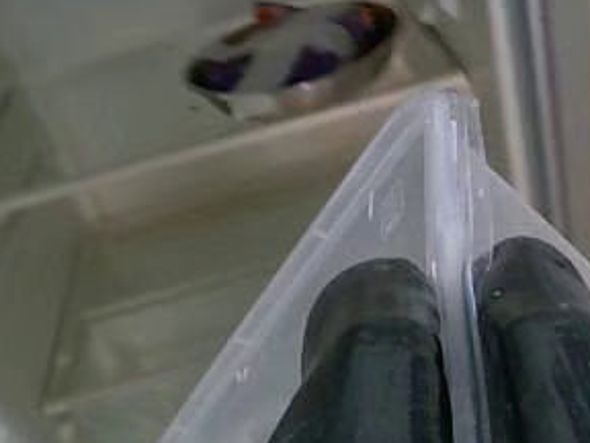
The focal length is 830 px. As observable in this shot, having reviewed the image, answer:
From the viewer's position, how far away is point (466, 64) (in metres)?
0.519

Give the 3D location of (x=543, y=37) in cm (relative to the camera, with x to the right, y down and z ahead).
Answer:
(12.1, -8.9, 39.5)

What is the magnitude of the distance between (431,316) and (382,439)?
19mm

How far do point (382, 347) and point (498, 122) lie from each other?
17.01 inches

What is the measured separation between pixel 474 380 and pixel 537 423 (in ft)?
0.043

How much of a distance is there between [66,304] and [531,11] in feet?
1.802

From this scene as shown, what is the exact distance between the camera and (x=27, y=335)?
70.0 cm

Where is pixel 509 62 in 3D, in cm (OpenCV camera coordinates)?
(11.7, -8.7, 44.4)

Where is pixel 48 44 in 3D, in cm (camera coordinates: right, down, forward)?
(-22.9, -16.6, 81.0)

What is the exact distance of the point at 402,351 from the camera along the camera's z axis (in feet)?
0.228

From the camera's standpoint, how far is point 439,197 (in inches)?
4.08

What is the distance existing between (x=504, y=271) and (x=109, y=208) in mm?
839

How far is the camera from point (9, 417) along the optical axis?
633 millimetres

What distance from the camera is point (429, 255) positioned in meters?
0.096

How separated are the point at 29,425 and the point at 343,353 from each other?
0.638m

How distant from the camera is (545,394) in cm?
6.4

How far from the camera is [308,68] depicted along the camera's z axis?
55.2 cm

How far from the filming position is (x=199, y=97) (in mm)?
568
